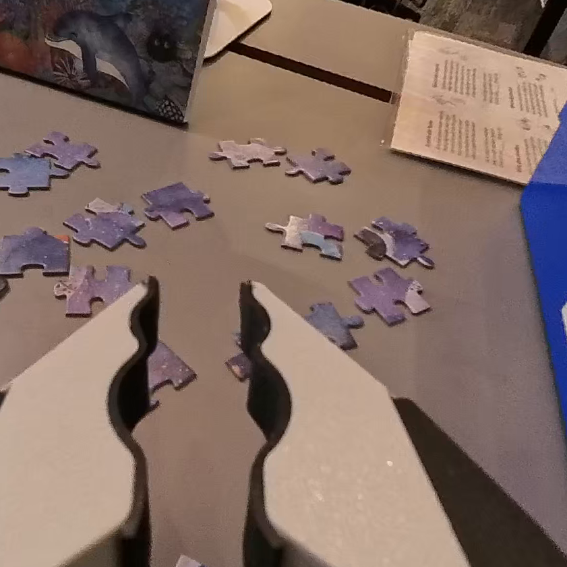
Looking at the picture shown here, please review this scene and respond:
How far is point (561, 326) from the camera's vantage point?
10.53 inches

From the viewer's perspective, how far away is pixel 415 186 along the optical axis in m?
0.358

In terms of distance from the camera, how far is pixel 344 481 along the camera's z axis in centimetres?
7.8

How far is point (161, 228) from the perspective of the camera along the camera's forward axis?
28.0 cm

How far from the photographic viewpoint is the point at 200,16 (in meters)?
0.330

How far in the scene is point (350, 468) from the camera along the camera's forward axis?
80 mm

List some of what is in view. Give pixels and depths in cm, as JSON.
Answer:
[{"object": "printed leaflet", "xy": [472, 114], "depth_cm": 43.6}, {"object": "grey table", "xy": [466, 359], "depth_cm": 26.0}]

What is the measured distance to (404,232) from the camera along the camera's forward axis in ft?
1.044

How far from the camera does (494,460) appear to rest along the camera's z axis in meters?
0.223

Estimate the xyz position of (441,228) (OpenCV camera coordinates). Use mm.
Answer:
(86, -29, 330)
